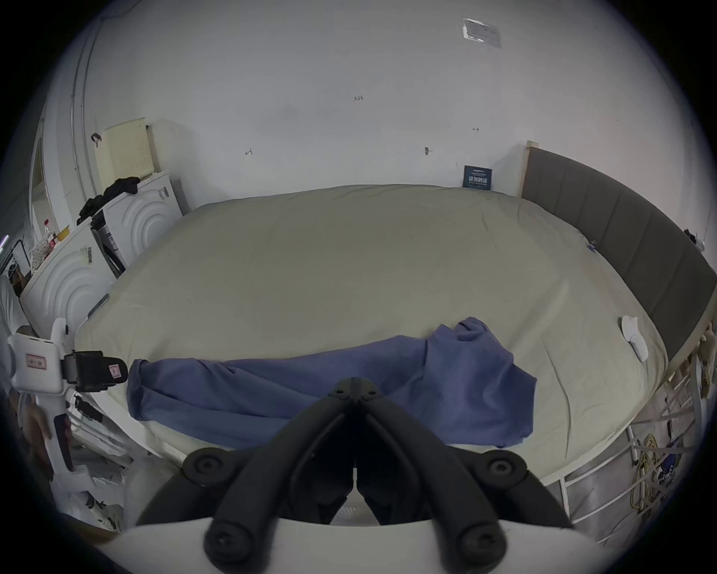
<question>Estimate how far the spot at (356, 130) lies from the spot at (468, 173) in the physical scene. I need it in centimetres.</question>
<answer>64.8</answer>
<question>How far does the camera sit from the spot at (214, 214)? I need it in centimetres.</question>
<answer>89.1</answer>
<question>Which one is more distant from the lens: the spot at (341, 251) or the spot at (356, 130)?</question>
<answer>spot at (356, 130)</answer>
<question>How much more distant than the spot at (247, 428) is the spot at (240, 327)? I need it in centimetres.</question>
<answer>14.1</answer>
